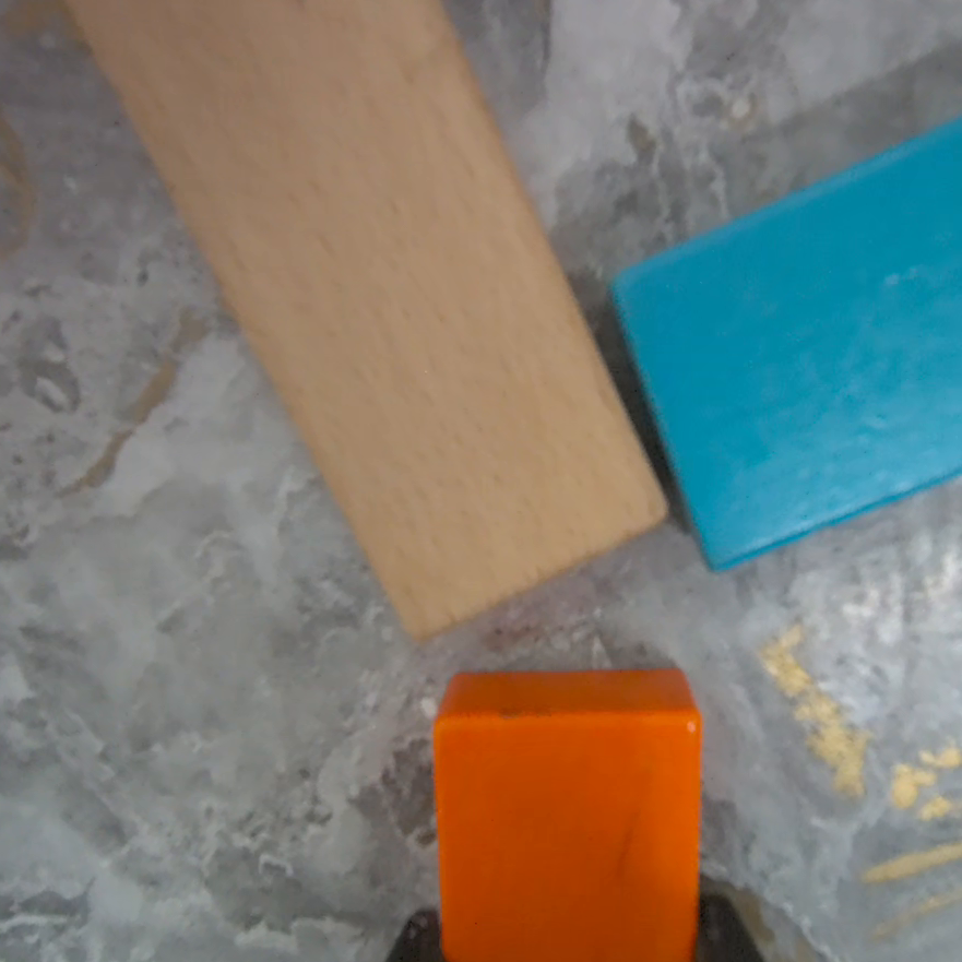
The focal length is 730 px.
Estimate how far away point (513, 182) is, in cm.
6.4
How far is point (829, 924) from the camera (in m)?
0.10
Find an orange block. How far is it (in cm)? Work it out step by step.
Pixel: (568, 759)
Edge pixels: (441, 913), (696, 913)
Apparent size = 696 - 441 = 255 px
True size ≈ 2.8 cm
Distance from the camera = focal length * true size / apparent size = 730 * 2.8 / 255 = 8.0 cm
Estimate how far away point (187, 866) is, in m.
0.10
